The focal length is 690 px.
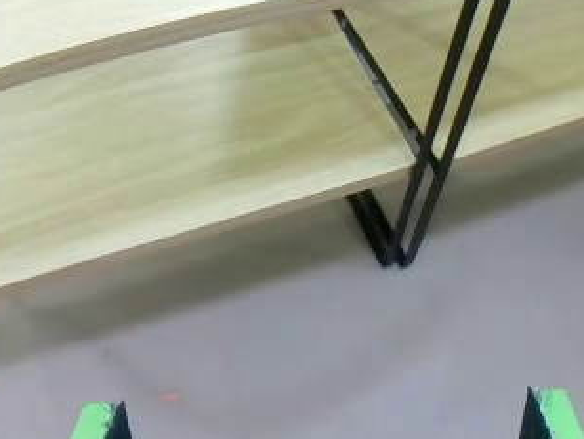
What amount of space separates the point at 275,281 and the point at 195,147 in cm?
17.0

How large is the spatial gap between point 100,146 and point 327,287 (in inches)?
9.42

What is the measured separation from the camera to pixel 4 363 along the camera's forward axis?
56.7 centimetres

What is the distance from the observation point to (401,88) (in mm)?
534

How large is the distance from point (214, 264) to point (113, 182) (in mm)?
169

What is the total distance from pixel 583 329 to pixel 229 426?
33.3 cm

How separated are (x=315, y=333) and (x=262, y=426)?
9.5 centimetres

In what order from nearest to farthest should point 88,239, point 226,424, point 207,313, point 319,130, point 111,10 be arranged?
point 111,10, point 88,239, point 319,130, point 226,424, point 207,313

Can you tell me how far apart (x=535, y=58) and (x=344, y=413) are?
0.339m

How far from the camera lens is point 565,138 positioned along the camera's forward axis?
0.713 meters

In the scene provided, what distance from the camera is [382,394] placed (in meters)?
0.567

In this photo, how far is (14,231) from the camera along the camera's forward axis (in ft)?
1.490

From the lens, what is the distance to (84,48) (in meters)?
0.301

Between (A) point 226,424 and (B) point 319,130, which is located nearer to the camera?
(B) point 319,130

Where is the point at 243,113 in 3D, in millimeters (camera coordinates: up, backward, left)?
(79, -514, 37)

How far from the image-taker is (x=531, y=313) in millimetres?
607

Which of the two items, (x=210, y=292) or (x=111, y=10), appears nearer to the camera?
(x=111, y=10)

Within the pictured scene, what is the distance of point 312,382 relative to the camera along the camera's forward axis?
0.570m

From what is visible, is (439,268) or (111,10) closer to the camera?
(111,10)

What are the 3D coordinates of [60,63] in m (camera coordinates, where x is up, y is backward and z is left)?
(0.072, -0.303, 0.107)

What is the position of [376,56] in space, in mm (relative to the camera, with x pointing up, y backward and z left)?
(133, -550, -69)

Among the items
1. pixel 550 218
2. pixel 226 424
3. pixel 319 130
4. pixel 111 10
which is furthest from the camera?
pixel 550 218

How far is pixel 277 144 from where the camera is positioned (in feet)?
1.638
